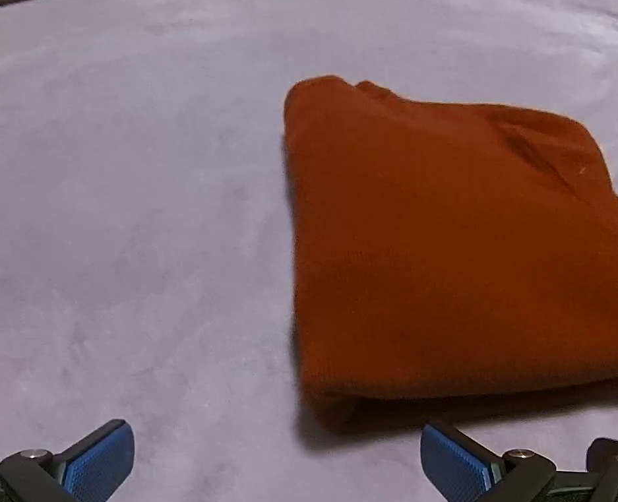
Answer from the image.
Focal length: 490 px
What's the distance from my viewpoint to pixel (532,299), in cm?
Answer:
21.9 cm.
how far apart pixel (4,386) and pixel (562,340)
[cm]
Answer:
29.5 cm.
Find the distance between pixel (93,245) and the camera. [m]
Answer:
0.304 m.
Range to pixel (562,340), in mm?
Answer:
209 mm.
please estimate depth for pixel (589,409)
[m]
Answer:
0.222 m.
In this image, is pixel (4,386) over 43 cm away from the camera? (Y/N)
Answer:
N.
